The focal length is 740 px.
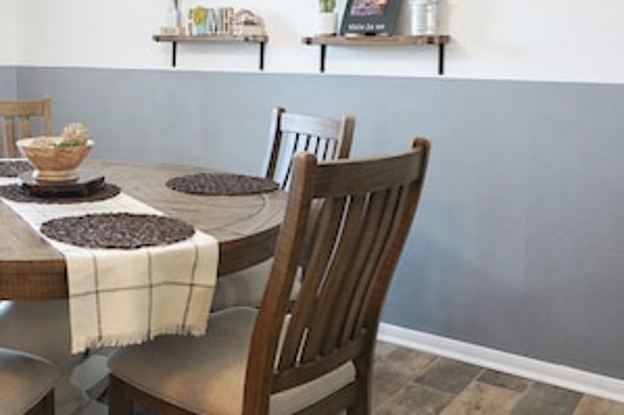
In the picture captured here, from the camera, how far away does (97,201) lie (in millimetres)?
1961

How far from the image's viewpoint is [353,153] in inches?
128

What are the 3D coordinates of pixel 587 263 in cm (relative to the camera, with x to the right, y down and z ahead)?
(95, 19, 284)

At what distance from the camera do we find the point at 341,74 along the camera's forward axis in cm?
318

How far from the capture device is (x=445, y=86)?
2.99 m

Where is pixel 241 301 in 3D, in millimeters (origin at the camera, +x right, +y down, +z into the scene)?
(-225, 289, 2329)

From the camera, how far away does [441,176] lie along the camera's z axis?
120 inches

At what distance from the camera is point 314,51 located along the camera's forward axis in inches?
127

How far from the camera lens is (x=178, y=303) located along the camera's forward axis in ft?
5.04

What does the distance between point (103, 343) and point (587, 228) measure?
194 centimetres

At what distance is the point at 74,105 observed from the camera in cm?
403

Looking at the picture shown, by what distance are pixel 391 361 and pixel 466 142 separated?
0.90 metres

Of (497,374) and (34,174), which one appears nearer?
(34,174)

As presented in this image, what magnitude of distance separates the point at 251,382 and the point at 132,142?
2.58 metres

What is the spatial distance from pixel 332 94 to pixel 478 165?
67 cm

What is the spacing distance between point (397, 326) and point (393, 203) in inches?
69.3

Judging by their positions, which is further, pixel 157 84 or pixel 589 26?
pixel 157 84

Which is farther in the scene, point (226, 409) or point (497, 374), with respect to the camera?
point (497, 374)

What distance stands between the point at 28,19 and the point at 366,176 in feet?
11.3

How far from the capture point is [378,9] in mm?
2987

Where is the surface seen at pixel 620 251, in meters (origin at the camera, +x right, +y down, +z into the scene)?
(1.04, 0.14, 2.78)

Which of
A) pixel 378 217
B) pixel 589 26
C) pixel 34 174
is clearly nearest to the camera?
pixel 378 217

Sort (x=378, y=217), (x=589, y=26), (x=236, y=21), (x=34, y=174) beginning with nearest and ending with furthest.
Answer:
(x=378, y=217), (x=34, y=174), (x=589, y=26), (x=236, y=21)
